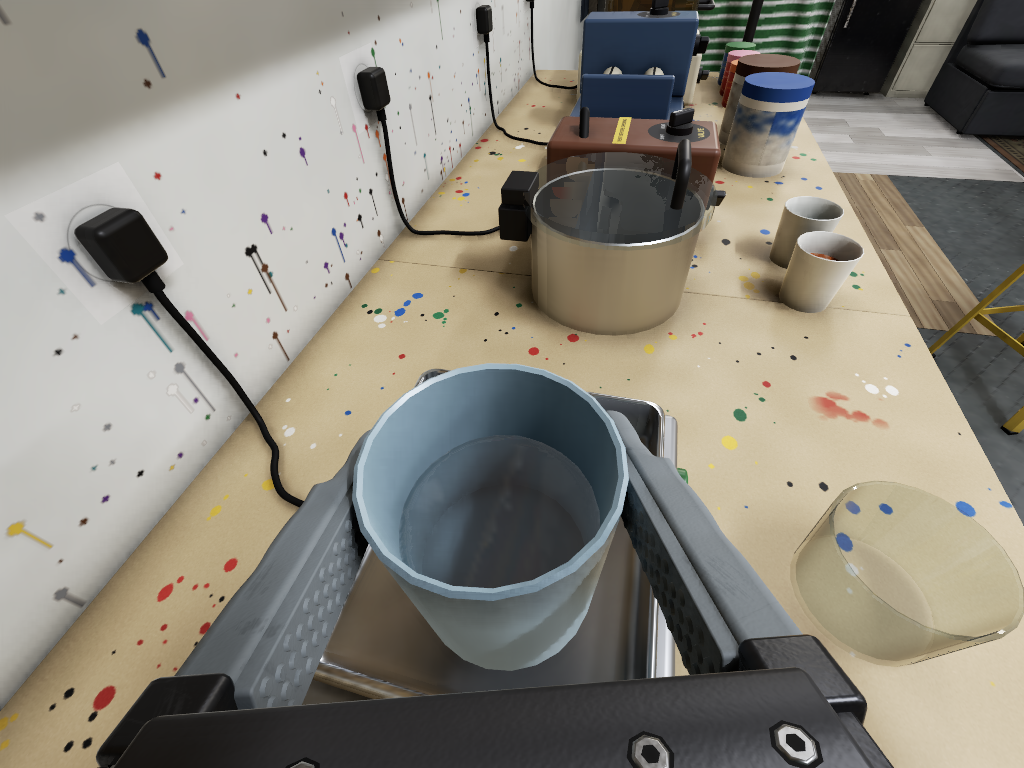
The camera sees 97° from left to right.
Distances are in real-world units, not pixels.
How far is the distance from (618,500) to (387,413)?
69mm

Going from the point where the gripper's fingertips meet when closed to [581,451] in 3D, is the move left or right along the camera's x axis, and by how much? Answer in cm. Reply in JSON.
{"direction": "right", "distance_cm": 2.9}

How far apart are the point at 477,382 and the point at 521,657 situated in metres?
0.088

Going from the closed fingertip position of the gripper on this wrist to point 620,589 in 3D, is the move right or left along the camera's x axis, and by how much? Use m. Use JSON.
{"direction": "right", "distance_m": 0.059}

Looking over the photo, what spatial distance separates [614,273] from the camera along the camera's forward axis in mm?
454

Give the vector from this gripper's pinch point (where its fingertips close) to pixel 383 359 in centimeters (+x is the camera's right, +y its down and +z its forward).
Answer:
(-13.5, -4.7, 33.2)

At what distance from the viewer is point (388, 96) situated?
565 millimetres

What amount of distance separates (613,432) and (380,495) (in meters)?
0.069

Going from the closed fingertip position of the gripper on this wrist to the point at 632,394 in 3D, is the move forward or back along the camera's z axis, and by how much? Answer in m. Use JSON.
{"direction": "forward", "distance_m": 0.282}

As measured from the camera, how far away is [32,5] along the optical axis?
0.253 metres

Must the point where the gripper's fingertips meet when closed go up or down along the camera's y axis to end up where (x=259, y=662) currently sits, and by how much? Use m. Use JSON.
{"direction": "down", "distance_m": 0.025}

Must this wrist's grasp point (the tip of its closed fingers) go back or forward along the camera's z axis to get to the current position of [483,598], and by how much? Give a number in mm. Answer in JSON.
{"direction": "back", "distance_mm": 71}

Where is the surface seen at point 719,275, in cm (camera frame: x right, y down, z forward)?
(26.5, -13.8, 58.2)

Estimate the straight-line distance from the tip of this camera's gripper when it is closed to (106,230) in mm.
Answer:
298

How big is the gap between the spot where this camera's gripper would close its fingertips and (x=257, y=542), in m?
0.292

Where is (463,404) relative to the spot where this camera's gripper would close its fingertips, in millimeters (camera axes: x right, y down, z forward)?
(-10, -14, -14)

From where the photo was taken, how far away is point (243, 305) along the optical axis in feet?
1.401

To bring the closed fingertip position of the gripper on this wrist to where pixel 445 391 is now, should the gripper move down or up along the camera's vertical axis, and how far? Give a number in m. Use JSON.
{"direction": "up", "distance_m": 0.018}

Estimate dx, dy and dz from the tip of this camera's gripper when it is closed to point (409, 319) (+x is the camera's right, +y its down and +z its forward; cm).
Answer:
(-11.7, -9.8, 37.9)

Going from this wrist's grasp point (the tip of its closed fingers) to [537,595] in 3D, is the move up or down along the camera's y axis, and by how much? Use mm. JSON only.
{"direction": "down", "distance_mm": 25}
